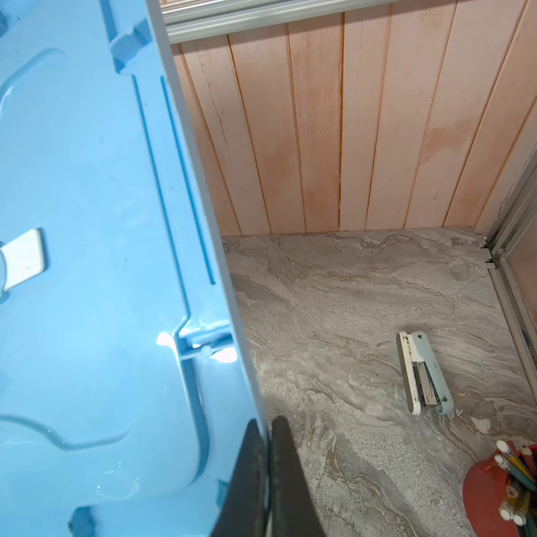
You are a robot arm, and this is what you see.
Suppose someone stood far beyond both objects, looking straight back toward the camera. Which would be nearer to them, the blue lid or the pale stapler?
A: the blue lid
B: the pale stapler

B

By the rule that equal-sized things look smaller with distance, which of two equal-sized objects at these positions would seem largest, the blue lid or the pale stapler?
A: the blue lid
B: the pale stapler

A

Suppose the blue lid is dragged straight away from the pale stapler. Which way does it move in the camera's view, right or left?
A: right
B: left

B

If you cut the photo in half but wanted to keep the blue lid, which half would you keep, left or right?
A: right
B: left

B

To set a sponge in the opposite half of the image from the pale stapler, should the robot put it in the left or right half?
A: right
B: left

B

